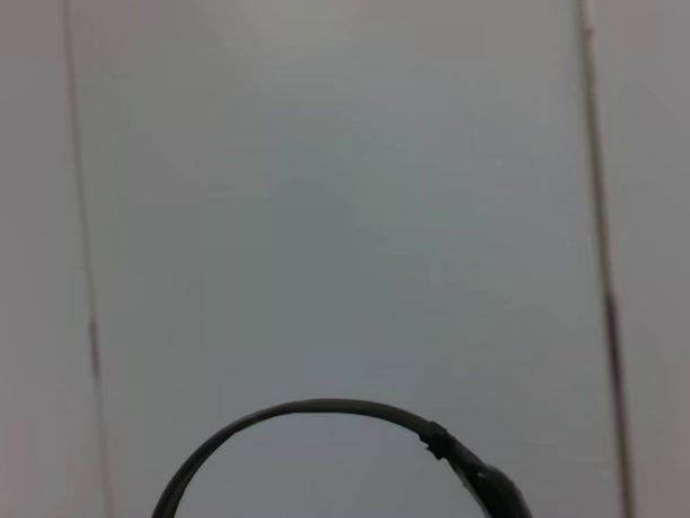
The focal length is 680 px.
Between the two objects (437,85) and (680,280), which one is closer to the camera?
(680,280)

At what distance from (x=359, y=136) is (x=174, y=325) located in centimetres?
20.2

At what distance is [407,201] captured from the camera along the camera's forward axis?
40.5cm

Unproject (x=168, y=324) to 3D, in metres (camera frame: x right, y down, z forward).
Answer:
(-0.131, 0.049, 0.505)

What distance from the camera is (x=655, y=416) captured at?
0.346 meters

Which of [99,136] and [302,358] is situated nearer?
[302,358]

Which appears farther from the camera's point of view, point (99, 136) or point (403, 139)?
point (99, 136)

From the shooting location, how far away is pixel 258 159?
456 mm

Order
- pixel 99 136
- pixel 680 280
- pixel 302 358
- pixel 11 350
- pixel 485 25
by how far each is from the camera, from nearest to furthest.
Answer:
pixel 680 280 → pixel 485 25 → pixel 302 358 → pixel 99 136 → pixel 11 350

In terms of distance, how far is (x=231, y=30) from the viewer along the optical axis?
1.507 ft

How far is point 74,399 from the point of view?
21.97 inches

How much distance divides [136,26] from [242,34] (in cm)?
9.7

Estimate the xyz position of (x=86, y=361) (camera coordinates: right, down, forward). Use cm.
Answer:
(-20.7, 8.2, 54.9)

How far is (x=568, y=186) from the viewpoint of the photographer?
1.181 ft

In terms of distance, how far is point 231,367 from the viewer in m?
0.480

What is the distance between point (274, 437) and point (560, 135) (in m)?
0.269

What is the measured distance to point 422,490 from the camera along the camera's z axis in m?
0.412

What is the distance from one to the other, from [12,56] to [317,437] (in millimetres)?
397

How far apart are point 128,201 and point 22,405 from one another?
21.5 cm

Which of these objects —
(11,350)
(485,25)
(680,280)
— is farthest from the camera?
(11,350)

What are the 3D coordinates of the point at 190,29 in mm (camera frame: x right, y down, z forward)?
(-107, -159, 476)

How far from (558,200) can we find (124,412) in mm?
365

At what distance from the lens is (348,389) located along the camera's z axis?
1.421 feet
